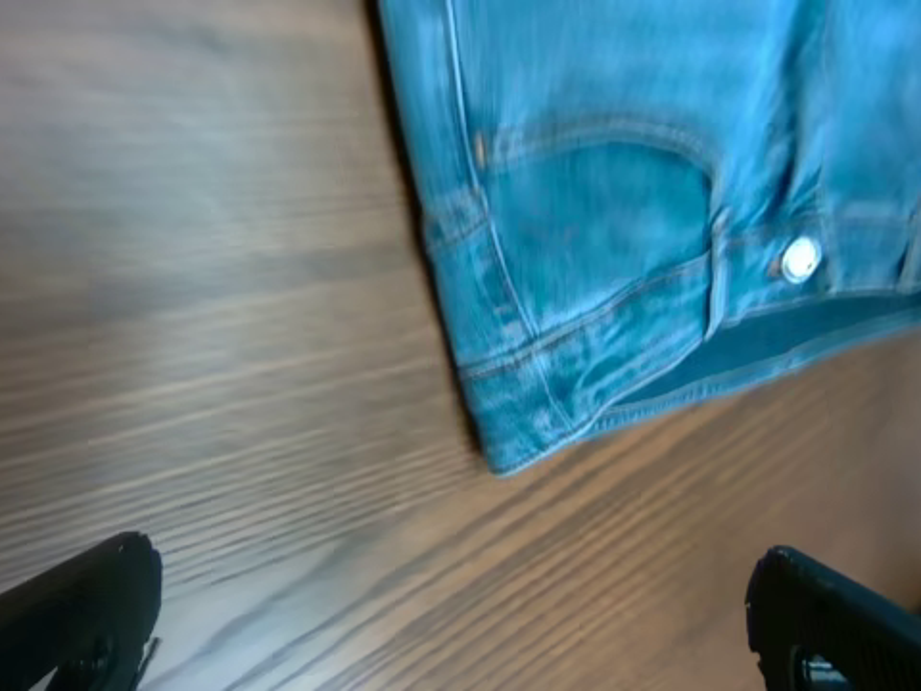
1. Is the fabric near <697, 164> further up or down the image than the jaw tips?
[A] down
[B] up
B
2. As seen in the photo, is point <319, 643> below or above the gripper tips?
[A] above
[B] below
B
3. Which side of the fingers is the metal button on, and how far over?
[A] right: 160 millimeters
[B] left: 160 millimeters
A
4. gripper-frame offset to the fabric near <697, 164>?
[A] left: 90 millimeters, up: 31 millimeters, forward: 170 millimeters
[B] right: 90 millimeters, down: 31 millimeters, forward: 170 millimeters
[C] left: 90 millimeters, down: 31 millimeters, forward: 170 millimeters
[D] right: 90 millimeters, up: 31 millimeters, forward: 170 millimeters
D
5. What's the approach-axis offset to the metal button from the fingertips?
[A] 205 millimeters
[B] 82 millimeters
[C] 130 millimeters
A
